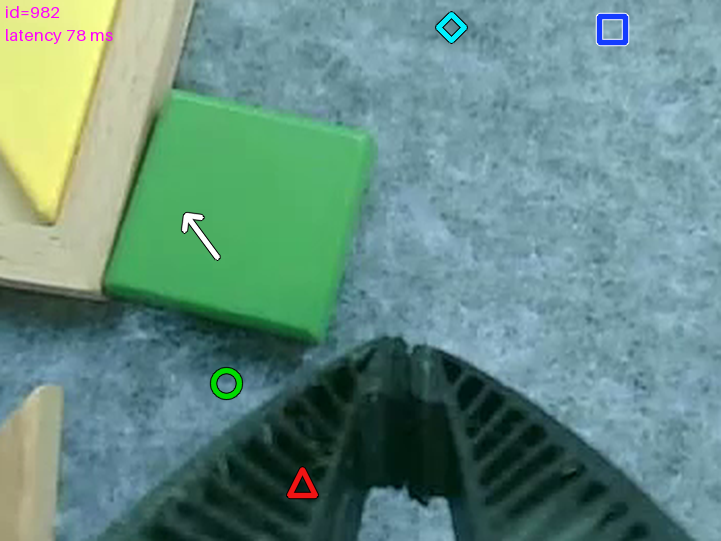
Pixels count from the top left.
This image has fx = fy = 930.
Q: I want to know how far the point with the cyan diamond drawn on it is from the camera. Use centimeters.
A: 16.9
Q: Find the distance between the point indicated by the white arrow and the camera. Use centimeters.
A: 15.4
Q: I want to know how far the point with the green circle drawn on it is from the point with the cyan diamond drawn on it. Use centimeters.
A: 7.5
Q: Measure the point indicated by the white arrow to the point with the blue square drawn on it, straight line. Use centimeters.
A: 8.4
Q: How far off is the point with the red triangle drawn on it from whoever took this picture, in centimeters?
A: 9.9
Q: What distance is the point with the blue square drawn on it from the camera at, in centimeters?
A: 16.7
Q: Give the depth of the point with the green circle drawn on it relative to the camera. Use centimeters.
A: 15.7
